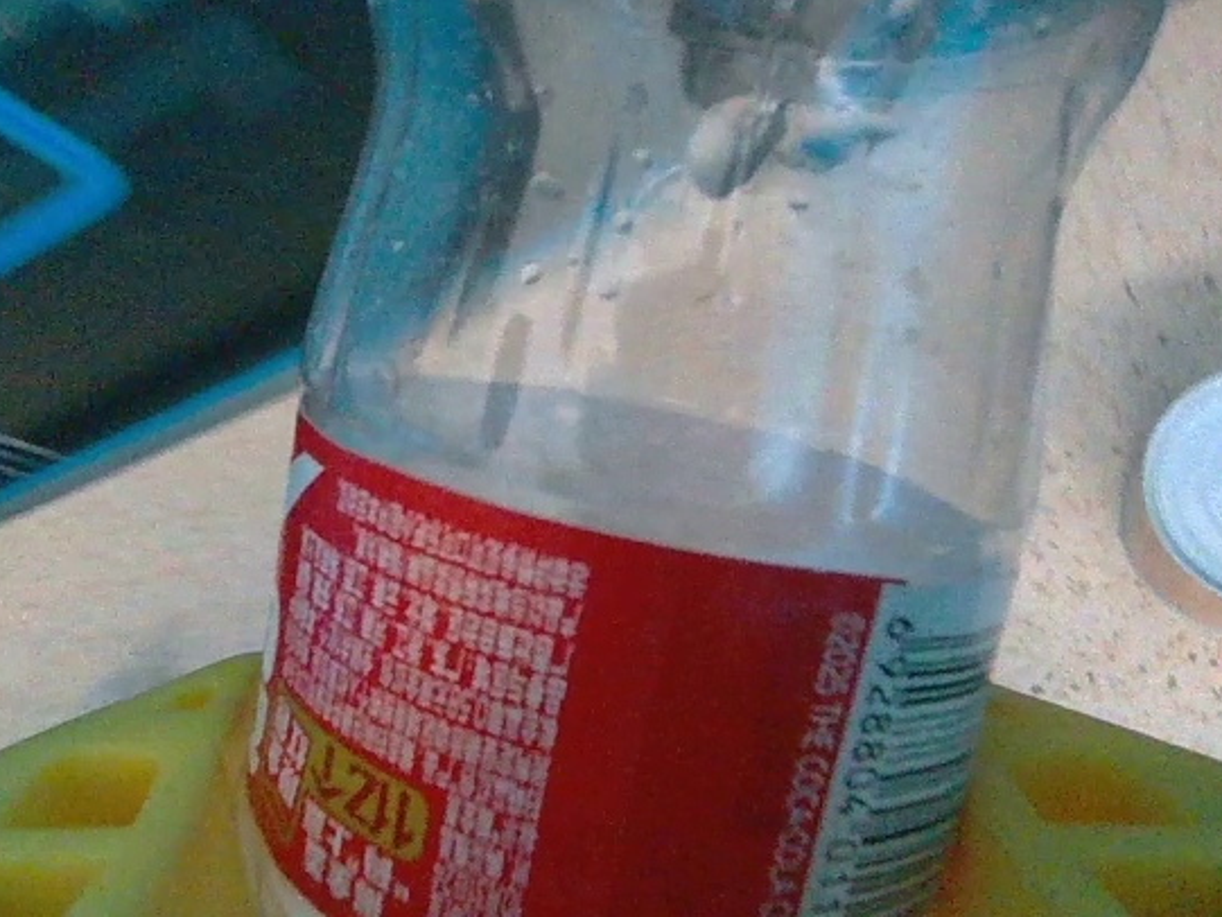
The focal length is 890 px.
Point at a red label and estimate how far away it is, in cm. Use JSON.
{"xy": [529, 714], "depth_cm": 5.3}
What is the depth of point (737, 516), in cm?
5.5
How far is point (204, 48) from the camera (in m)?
0.341
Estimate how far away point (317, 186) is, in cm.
41.9
